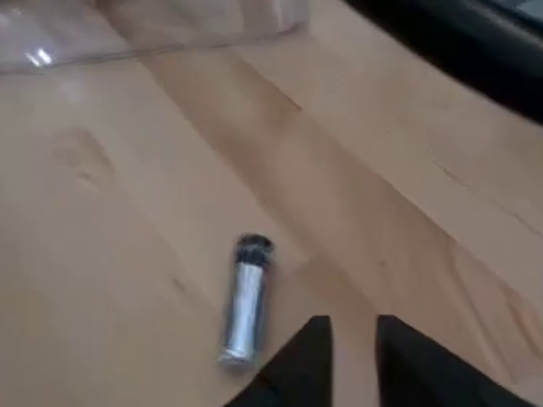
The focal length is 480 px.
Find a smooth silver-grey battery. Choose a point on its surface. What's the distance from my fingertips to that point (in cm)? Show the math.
Where the fingertips would meet: at (349, 337), depth ~ 11.0 cm
Smooth silver-grey battery: at (244, 300), depth ~ 16.1 cm
Ahead = object depth - fingertip depth = 16.1 - 11.0 = 5.1 cm
Right of the fingertips ~ -3.1 cm
Down from the fingertips ~ -0.3 cm
Total distance = sqrt(ahead**2 + right**2 + down**2) = sqrt(5.1**2 + (-3.1)**2 + (-0.3)**2) = 6.0 cm
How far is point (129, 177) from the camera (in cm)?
20.6
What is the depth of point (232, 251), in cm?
18.2
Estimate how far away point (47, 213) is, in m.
0.194
